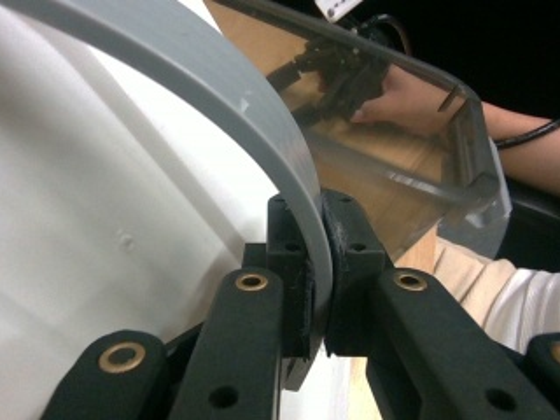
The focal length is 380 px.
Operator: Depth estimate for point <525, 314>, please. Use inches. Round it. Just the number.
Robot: 14
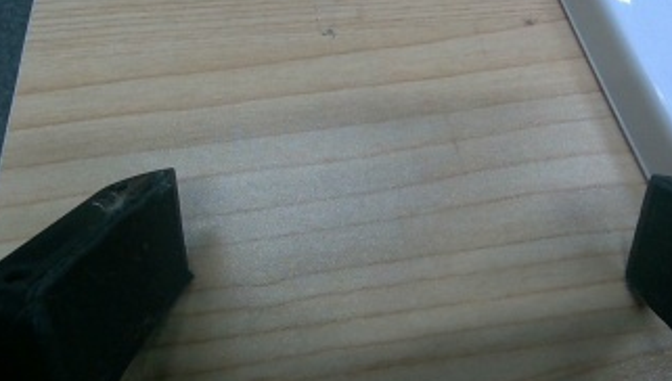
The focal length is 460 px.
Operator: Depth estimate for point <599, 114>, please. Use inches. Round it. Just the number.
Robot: 4
